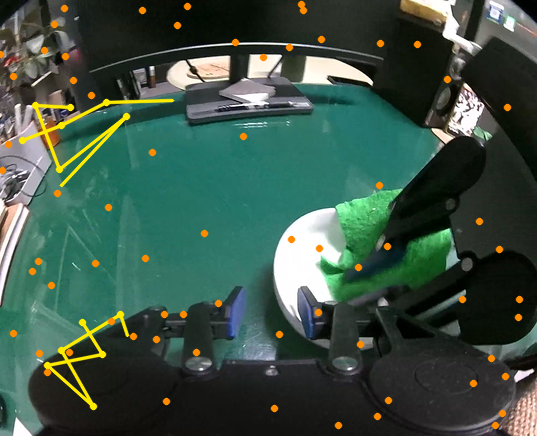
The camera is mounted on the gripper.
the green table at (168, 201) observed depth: 255 mm.
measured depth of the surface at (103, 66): 245 mm.
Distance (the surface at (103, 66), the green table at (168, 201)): 254 mm.
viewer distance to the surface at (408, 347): 61 mm.
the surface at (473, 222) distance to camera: 100 mm.
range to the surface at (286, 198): 272 mm.
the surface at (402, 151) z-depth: 369 mm.
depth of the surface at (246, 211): 256 mm.
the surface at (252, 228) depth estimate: 244 mm.
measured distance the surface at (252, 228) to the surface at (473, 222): 191 mm.
